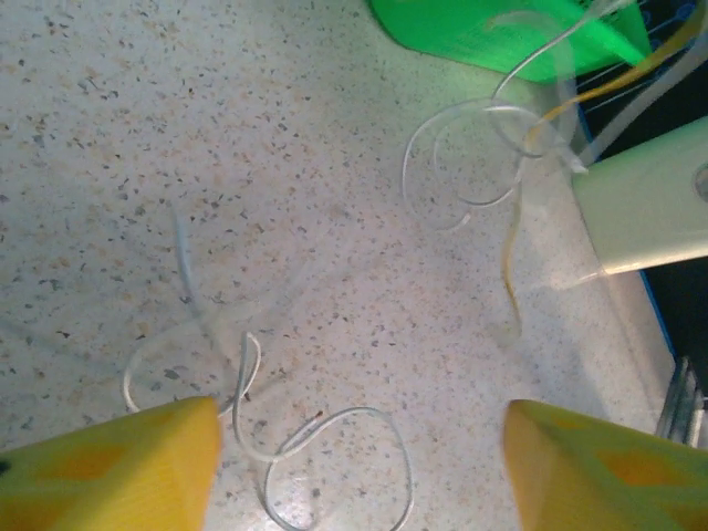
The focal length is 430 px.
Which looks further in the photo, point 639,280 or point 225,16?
point 639,280

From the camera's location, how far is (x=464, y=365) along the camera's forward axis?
9.92 inches

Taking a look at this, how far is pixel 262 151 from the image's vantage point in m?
0.20

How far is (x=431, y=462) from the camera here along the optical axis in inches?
8.41

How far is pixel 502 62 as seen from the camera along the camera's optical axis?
0.36 metres

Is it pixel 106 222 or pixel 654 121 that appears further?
pixel 654 121

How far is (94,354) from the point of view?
0.429 ft

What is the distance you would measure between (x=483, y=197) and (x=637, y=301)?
323 millimetres

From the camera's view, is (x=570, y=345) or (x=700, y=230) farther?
(x=700, y=230)

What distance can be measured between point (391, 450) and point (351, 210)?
0.387ft

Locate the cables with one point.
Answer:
(246, 364)

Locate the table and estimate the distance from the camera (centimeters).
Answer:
(166, 110), 16.8 centimeters

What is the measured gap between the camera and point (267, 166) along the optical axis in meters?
0.19

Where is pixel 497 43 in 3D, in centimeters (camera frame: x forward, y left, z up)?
(30.6, -10.3, 15.8)

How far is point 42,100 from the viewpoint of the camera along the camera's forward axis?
13.9 centimetres

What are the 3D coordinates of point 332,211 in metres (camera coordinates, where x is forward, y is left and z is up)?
(0.214, 0.011, 0.026)

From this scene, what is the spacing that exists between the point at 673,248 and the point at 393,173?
323 mm

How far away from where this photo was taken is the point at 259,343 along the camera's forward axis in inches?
6.63

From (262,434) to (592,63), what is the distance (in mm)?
429
